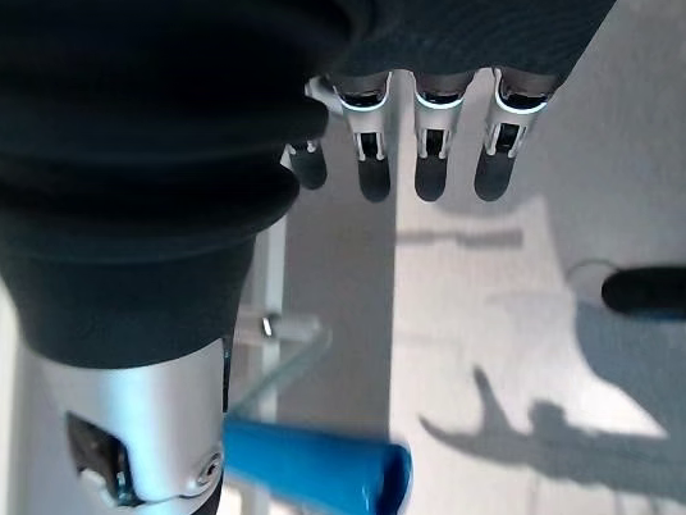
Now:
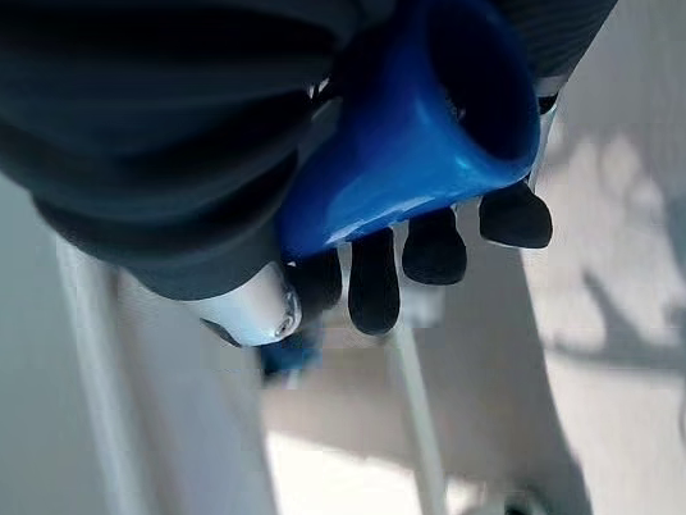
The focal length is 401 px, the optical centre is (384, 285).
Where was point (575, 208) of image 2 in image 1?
[450, 260]
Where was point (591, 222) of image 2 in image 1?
[460, 275]
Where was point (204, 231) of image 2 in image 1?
on the gripper
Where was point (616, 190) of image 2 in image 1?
[483, 255]
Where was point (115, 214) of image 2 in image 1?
on the gripper
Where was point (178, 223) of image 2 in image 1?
on the gripper
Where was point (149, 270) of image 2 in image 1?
on the gripper
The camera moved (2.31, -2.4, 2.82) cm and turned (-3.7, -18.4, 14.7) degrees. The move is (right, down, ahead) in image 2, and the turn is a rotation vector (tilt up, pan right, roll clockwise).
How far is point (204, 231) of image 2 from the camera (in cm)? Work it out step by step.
In image 1: it moves with the camera, so can't triangulate
Depth by eye ≈ 7.3 cm
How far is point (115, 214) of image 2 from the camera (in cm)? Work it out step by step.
In image 1: it moves with the camera, so can't triangulate
Depth by eye ≈ 6.2 cm
